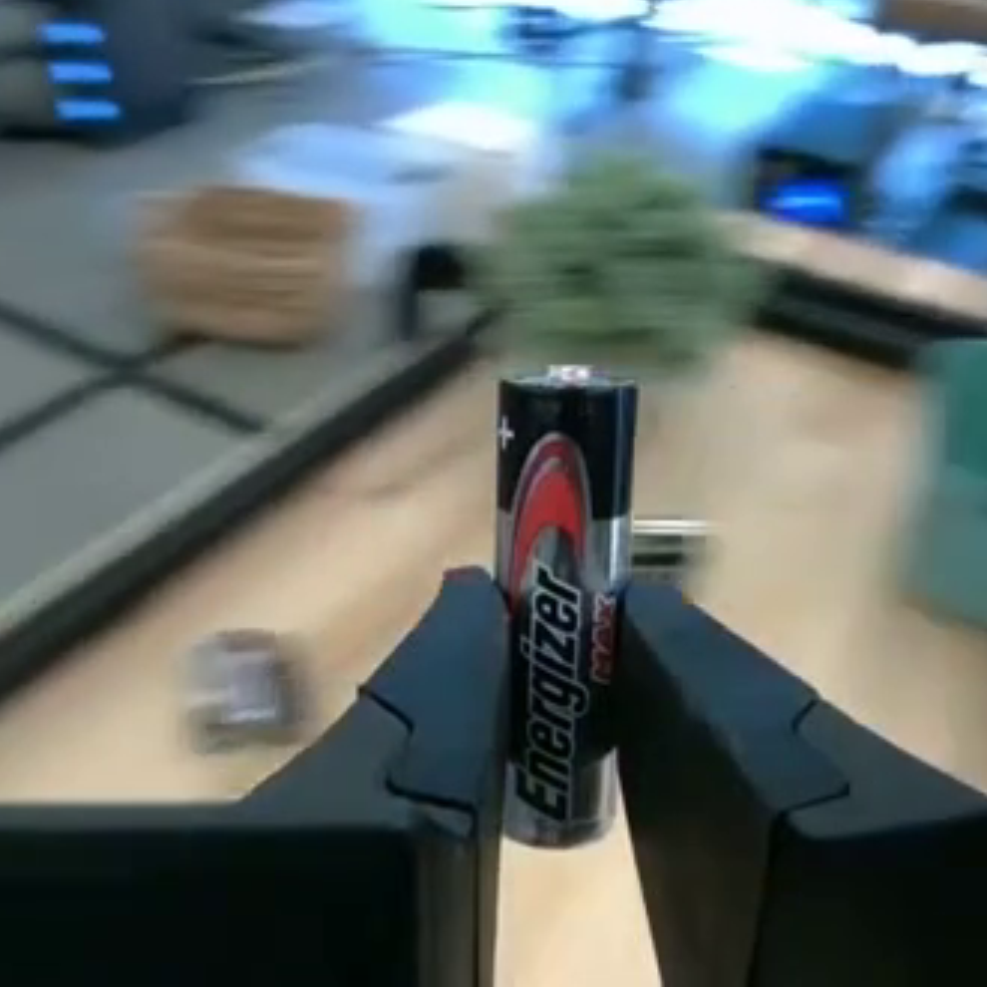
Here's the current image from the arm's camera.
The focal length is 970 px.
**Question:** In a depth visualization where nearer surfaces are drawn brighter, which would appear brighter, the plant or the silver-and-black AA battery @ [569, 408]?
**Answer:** the silver-and-black AA battery

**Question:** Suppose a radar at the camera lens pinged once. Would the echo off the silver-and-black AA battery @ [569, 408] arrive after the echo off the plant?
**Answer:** no

